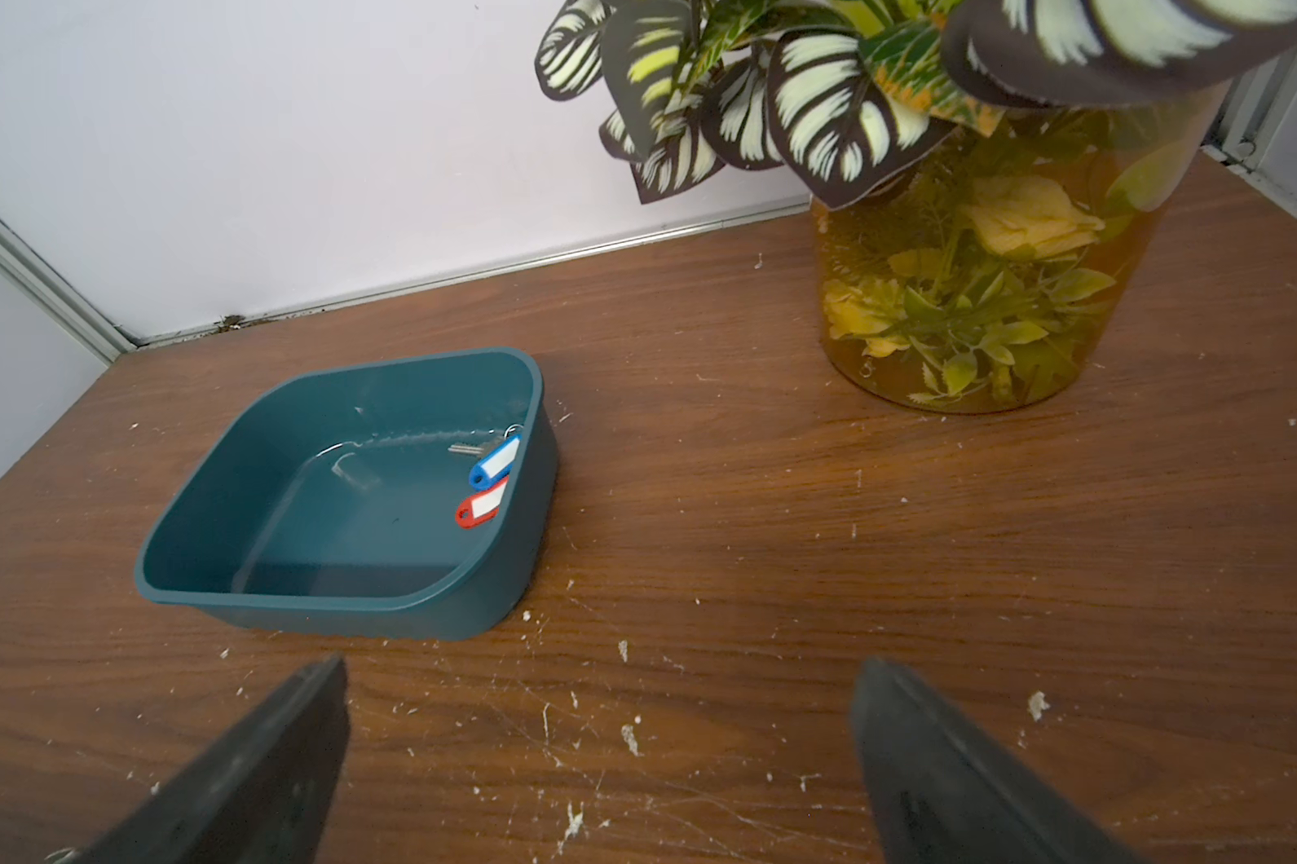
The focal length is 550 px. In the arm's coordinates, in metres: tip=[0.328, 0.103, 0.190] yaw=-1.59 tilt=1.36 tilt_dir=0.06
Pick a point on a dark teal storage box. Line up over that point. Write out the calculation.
Dark teal storage box: pixel (305, 535)
Where the gripper would land: below the image
Error right in the image ≈ -0.264 m
Error up in the image ≈ 0.197 m
Image right, in the arm's axes = (cos(yaw), sin(yaw)) = (cos(-1.59), sin(-1.59)) = (-0.019, -1.000)
Image up, in the arm's axes = (-sin(yaw), cos(yaw)) = (1.000, -0.019)
Move = error right · image right + error up · image up = -0.264 · (-0.019, -1.000) + 0.197 · (1.000, -0.019) = (0.202, 0.260) m
New position = tip + move = (0.328, 0.103) + (0.202, 0.260) = (0.530, 0.363) m
Distance to move = √(0.202² + 0.260²) = 0.329 m
Lined up to begin with (within 0.02 m)? 0.329 ≥ 0.02, so no
